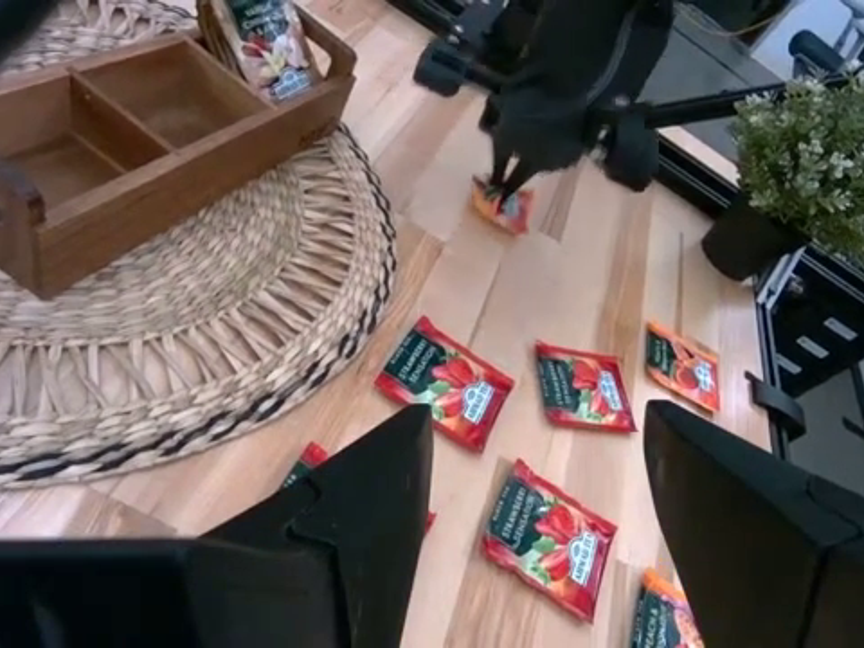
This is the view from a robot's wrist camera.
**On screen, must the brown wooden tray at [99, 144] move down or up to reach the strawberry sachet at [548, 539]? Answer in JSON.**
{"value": "down"}

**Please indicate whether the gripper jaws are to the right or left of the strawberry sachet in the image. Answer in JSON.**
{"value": "left"}

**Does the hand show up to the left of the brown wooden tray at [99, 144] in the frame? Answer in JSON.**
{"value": false}

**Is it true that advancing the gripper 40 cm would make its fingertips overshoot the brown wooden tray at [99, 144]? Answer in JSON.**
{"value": true}

